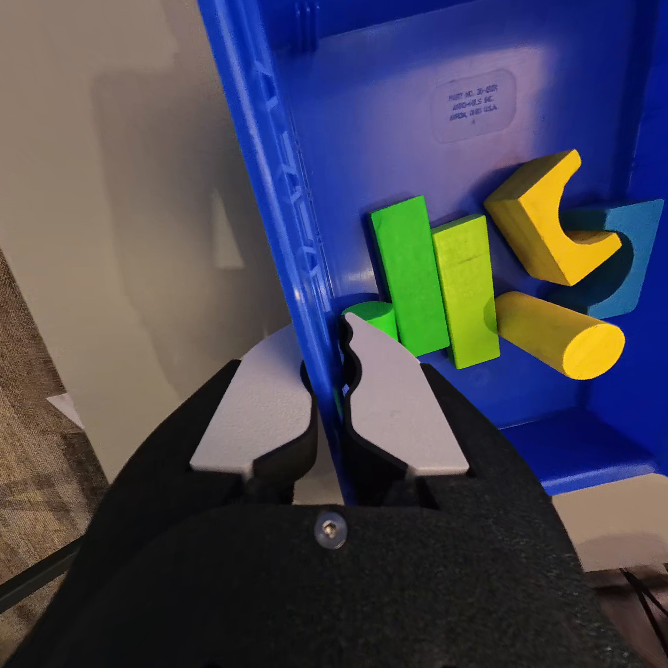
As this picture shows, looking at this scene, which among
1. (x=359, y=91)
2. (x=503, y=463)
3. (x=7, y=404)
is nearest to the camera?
(x=503, y=463)

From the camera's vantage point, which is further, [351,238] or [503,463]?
[351,238]

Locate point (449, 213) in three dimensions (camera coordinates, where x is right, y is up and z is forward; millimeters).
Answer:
(65, 68, 159)

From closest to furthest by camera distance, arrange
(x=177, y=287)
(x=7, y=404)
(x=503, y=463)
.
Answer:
(x=503, y=463) → (x=177, y=287) → (x=7, y=404)

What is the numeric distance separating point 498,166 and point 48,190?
0.24 meters

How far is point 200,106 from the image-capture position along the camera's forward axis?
0.14 meters

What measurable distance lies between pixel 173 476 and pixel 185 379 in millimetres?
145

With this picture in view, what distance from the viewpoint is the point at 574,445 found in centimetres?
20.0

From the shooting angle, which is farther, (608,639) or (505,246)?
(505,246)

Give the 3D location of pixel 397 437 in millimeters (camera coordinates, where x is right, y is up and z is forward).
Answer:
(16, -26, 70)

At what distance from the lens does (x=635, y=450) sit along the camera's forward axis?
190 millimetres

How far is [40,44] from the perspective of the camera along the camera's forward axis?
12.2cm

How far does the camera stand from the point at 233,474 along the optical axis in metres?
0.06

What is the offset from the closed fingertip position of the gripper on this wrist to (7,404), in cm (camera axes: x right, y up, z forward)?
(-112.5, -25.0, 82.2)

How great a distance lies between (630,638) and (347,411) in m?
0.57

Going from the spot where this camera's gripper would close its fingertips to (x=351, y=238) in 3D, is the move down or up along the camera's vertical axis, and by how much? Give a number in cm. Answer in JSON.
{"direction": "up", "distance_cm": 4.6}

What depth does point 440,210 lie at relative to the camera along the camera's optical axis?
0.16 meters

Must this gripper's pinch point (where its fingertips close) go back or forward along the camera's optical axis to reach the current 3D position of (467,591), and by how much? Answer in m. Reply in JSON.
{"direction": "back", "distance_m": 0.102}

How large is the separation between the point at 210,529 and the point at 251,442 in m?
0.02

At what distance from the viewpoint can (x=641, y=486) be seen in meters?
0.28

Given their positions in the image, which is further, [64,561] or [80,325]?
[64,561]

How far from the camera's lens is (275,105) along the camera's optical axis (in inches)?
3.48

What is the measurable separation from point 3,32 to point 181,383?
0.18m

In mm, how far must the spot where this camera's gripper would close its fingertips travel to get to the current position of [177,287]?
97

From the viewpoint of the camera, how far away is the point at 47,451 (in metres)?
1.05

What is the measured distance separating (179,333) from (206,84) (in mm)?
131

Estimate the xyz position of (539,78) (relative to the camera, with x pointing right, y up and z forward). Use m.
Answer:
(0.103, 0.128, 0.140)
